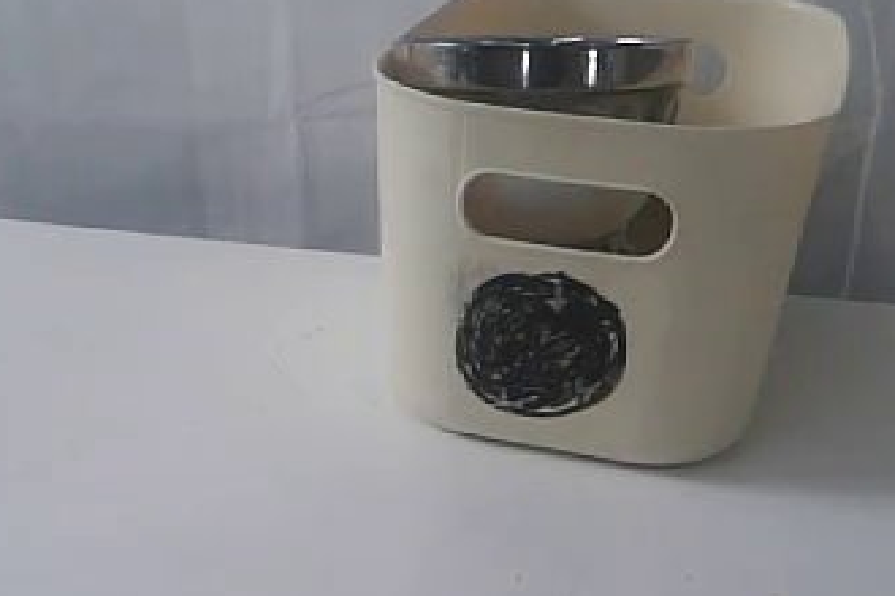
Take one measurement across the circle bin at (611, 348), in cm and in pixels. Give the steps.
True size ~ 17.9 cm
Opposite edges: (380, 202), (799, 237)
Size in pixels = sqrt((799 - 380)**2 + (237 - 202)**2) = 420 px
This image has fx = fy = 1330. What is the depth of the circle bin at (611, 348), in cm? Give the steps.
Distance from the camera = focal length * true size / size in pixels = 1330 * 17.9 / 420 = 56.7 cm
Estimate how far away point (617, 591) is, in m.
0.506
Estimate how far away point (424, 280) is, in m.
0.584
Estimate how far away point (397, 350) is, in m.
0.616
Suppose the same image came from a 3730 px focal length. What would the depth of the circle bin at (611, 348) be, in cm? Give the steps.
Distance from the camera = focal length * true size / size in pixels = 3730 * 17.9 / 420 = 159.0 cm
